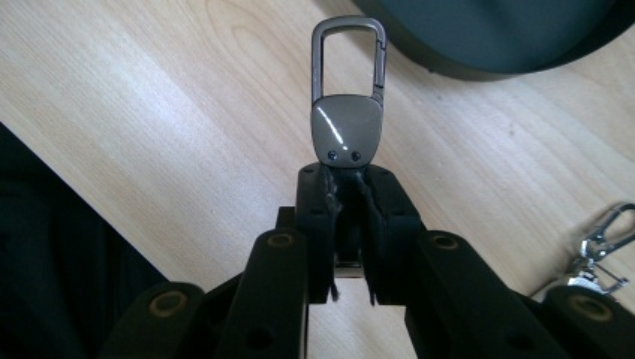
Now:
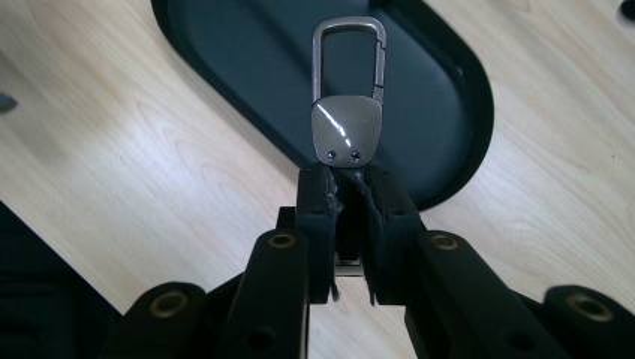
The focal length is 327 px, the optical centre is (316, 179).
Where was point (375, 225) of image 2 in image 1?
on the gripper
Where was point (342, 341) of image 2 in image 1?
hidden
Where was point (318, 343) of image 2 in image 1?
hidden
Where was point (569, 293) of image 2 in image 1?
on the gripper
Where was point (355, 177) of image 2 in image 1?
on the gripper
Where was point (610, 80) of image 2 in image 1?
out of view
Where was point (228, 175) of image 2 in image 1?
[246, 15]
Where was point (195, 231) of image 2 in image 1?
[197, 99]
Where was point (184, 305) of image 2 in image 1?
on the gripper
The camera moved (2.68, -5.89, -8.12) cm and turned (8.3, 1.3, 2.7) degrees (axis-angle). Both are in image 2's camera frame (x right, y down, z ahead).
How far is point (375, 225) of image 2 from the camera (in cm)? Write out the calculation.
In image 1: it moves with the camera, so can't triangulate
Depth ≈ 8.0 cm
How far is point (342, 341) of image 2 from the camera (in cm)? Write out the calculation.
In image 1: hidden, so can't triangulate
Depth ≈ 27.3 cm
